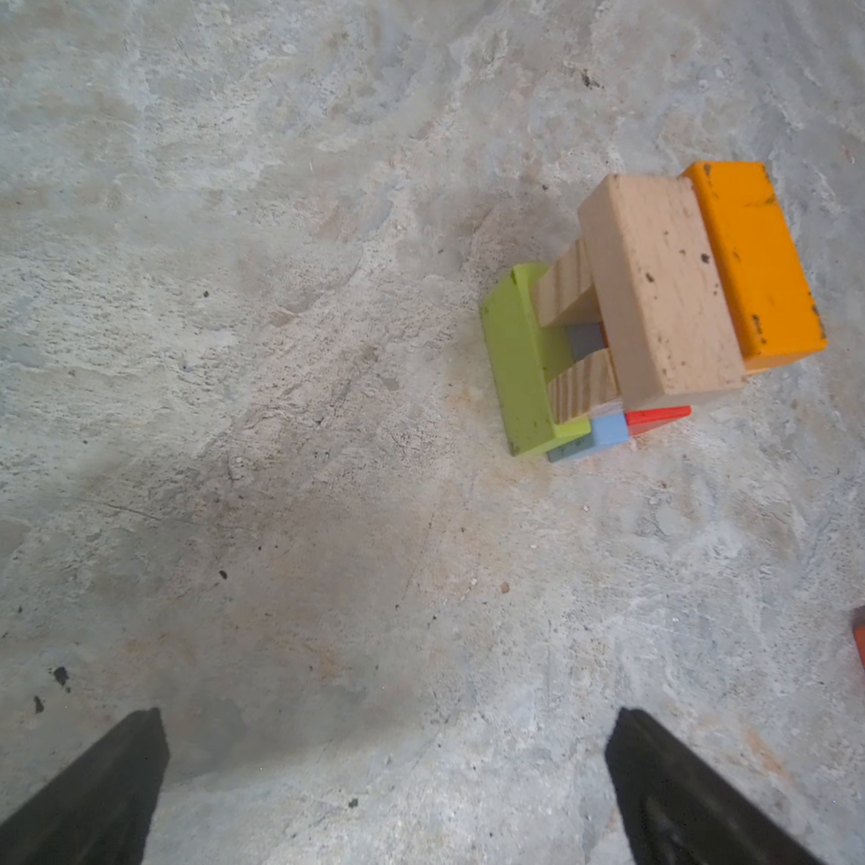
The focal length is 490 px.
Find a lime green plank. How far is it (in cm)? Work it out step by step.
Location: (531, 353)
Edge pixels: (508, 276), (553, 448)
Size in the image = sqrt((553 - 508)^2 + (448 - 276)^2) = 178 px
Real size: about 6.1 cm
Depth = focal length * real size / size in the image = 490 * 6.1 / 178 = 16.8 cm
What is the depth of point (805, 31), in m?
0.305
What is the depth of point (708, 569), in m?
0.205
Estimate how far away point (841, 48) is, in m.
0.311
